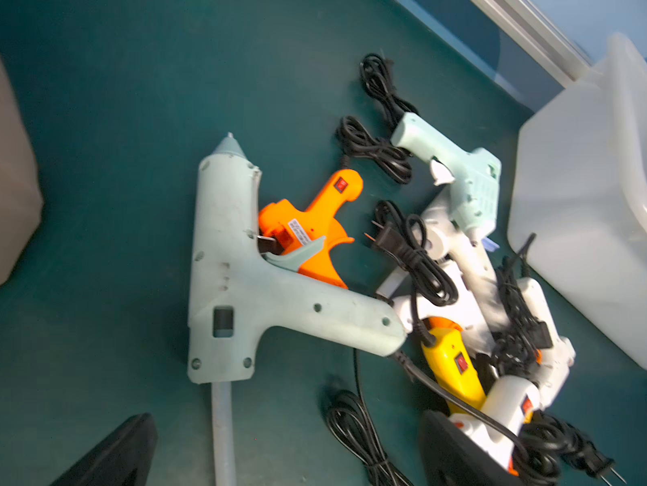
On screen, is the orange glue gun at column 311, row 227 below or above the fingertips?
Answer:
above
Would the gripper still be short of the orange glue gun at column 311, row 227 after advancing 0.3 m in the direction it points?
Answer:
no
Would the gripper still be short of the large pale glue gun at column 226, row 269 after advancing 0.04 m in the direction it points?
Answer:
yes
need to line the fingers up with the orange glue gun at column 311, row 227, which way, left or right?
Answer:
right
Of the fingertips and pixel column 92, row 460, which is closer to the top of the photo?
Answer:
the fingertips
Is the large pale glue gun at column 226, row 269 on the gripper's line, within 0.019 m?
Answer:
no
